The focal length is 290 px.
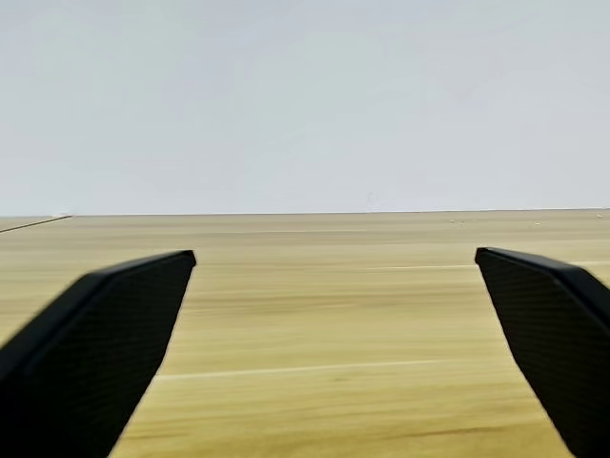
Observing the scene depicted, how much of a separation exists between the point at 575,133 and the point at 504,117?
6.87 inches

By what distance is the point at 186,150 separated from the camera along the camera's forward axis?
62.5 cm

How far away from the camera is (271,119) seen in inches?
24.47

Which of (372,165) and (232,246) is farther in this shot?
(372,165)

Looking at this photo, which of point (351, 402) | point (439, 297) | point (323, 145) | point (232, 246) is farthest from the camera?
point (323, 145)

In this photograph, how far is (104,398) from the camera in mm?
58

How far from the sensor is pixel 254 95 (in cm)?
60.6

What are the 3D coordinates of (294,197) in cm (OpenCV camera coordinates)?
(-4.4, -11.0, 67.2)

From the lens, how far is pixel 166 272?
0.081m

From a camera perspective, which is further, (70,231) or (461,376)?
(70,231)

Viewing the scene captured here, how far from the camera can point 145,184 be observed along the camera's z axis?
631 mm

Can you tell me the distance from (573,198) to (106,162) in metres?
1.069

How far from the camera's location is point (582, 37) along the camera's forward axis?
1.940ft

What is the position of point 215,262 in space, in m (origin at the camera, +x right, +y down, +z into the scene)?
(-0.137, 0.025, 0.404)

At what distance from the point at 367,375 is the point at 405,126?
0.590 metres

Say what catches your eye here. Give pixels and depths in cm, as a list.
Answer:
- plain pale wall (305, 95): 61.3 cm

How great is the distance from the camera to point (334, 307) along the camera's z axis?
0.960ft

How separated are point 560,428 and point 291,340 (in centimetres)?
19.6
